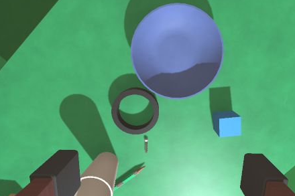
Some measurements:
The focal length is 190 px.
The off-center distance of the cup from the gripper centerline is 14.3 centimetres to the left.
Straight-line range from the fingertips to the bowl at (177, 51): 31.8 centimetres.
Only counting the approach direction, the block at (226, 123) is forward of the fingertip plane by 27.3 centimetres.
